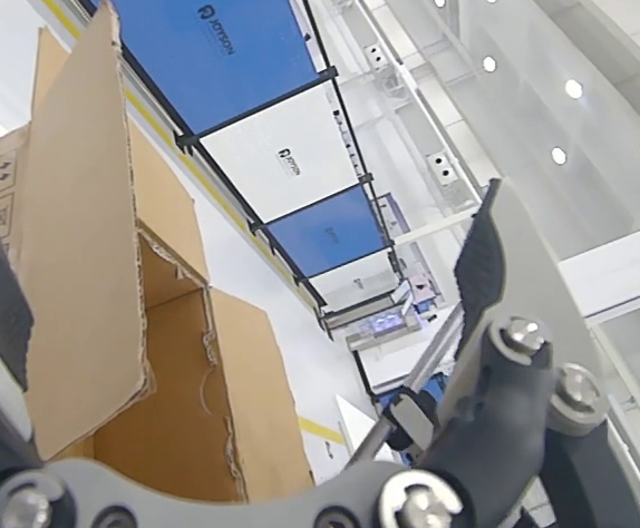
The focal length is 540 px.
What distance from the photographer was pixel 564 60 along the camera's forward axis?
8692mm

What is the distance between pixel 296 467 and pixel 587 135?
9.554 m

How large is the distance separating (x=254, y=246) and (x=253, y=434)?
3962 mm

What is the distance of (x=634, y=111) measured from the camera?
8015 millimetres

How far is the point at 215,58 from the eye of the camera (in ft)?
9.452

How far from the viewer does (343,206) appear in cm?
472.5

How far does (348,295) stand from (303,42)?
3.840m

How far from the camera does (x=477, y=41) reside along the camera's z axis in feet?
32.349

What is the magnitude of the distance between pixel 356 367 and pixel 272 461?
6899mm

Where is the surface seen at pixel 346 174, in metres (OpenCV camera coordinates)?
(0.216, -0.713, 4.292)

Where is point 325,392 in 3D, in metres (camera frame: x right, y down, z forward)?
(0.028, 1.114, 5.048)

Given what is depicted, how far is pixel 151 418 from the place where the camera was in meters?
0.593

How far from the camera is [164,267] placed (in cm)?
53.4

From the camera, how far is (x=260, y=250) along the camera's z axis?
4.670 meters

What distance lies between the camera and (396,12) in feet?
32.657

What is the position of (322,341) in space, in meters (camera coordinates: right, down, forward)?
(0.018, 0.802, 5.988)
